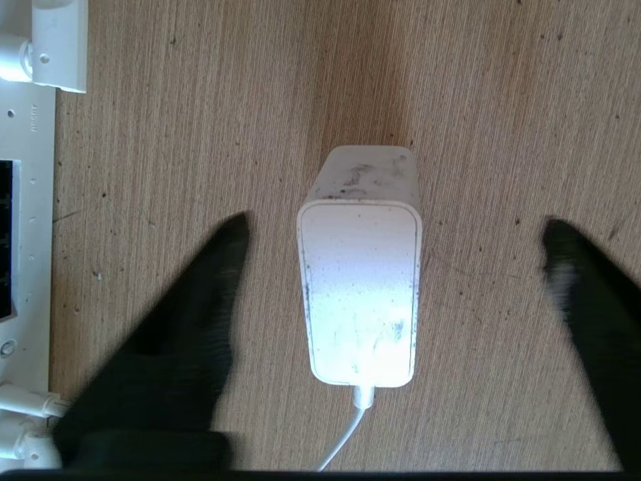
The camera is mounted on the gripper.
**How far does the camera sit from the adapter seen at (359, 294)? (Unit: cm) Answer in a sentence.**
The adapter seen at (359, 294) appears at a camera distance of 11.2 centimeters.

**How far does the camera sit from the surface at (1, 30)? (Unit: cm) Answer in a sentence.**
The surface at (1, 30) appears at a camera distance of 15.8 centimeters.

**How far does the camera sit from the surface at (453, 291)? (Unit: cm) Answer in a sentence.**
The surface at (453, 291) appears at a camera distance of 16.8 centimeters.

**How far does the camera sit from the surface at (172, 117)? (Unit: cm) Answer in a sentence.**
The surface at (172, 117) appears at a camera distance of 18.0 centimeters.

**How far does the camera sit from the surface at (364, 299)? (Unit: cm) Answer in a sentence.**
The surface at (364, 299) appears at a camera distance of 11.2 centimeters.

